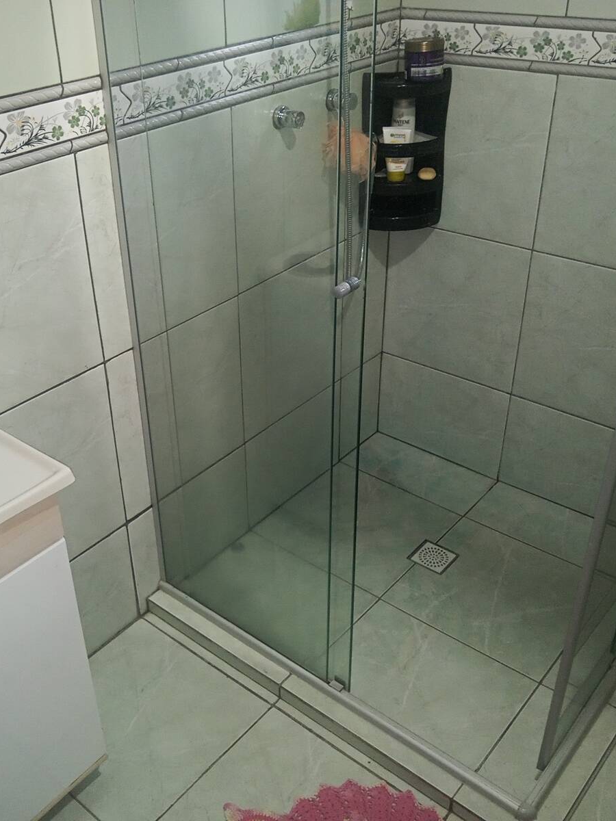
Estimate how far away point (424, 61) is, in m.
2.23
